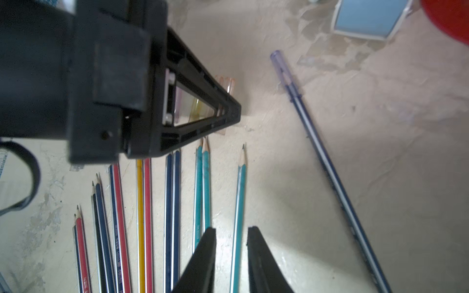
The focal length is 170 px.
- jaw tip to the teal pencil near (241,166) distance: 6.7 cm
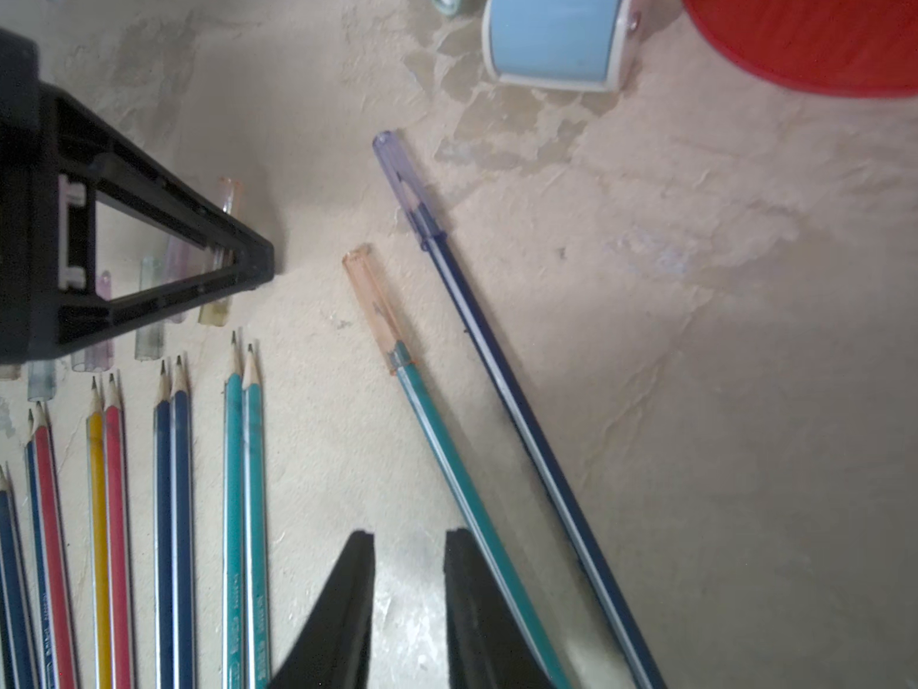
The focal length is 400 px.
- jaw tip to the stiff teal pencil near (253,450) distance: 9.2 cm
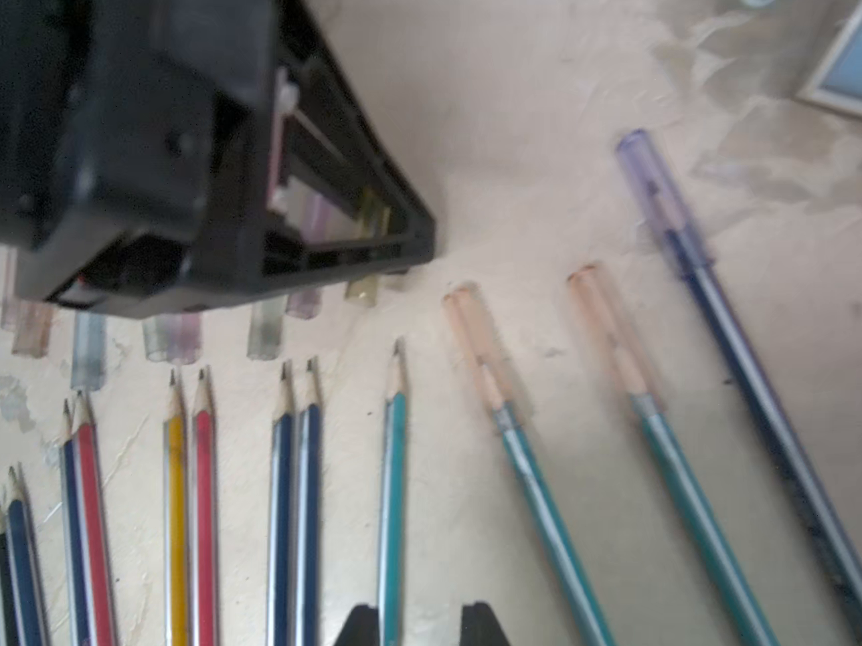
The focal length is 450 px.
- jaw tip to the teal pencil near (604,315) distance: 10.0 cm
